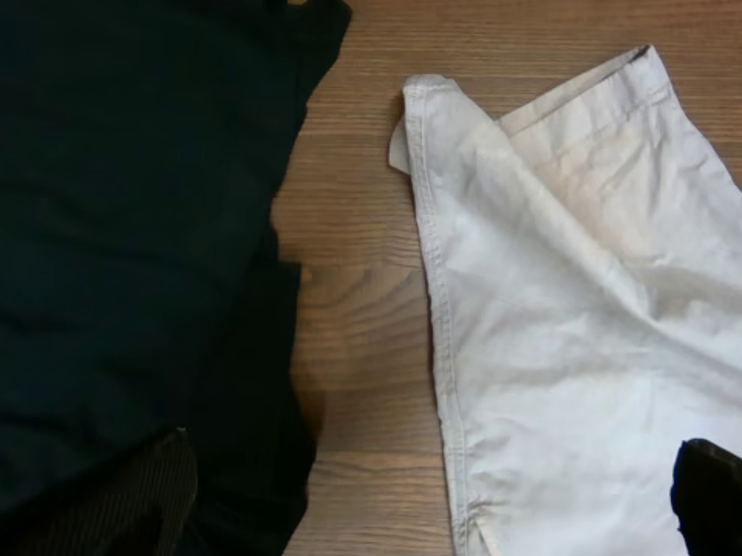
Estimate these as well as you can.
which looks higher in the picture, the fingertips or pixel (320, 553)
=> the fingertips
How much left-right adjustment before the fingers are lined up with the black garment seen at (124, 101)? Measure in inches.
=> 7.5 inches to the left
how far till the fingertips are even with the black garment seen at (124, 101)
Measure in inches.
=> about 9.8 inches
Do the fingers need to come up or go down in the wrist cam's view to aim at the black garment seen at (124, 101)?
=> up
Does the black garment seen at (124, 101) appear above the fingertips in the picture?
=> yes
